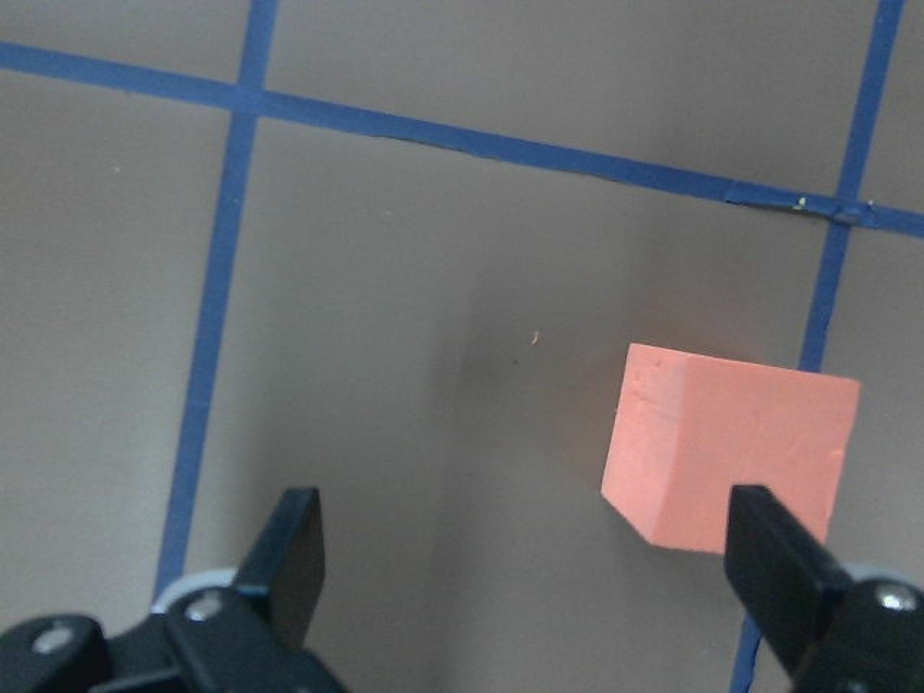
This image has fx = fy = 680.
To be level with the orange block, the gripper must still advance 6.3 cm.
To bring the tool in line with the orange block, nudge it right.
